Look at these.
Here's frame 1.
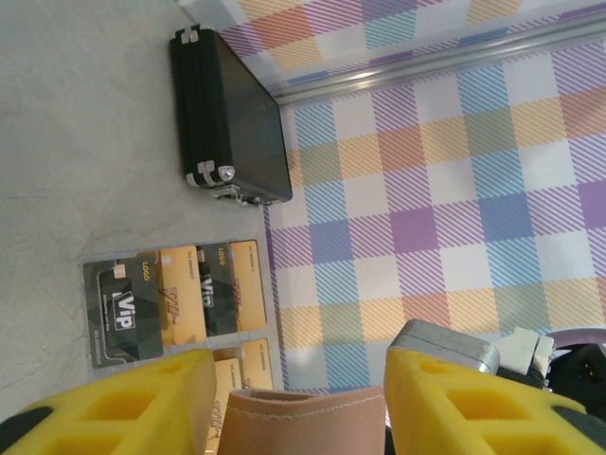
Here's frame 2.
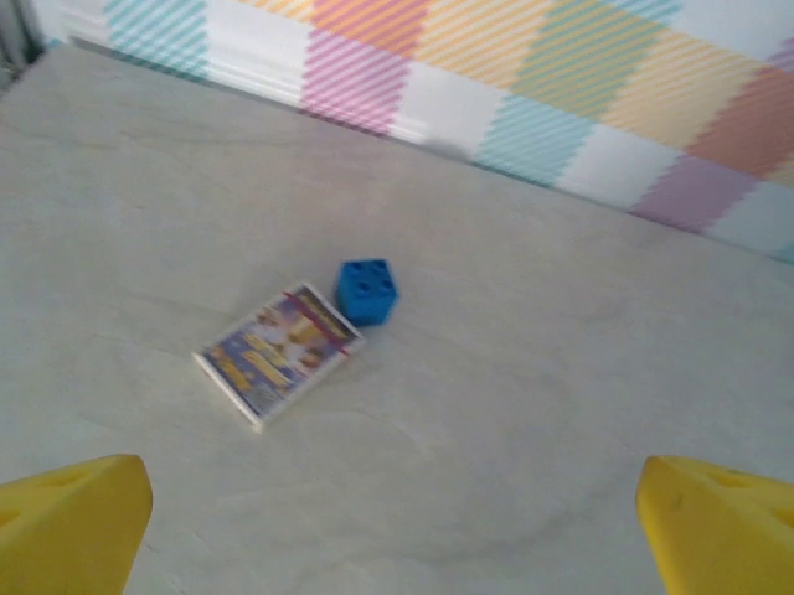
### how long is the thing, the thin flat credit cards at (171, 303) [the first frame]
Around 3.4 inches

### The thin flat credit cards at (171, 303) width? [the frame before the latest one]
Around 1.4 inches

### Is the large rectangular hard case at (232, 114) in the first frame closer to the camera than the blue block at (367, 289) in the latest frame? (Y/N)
N

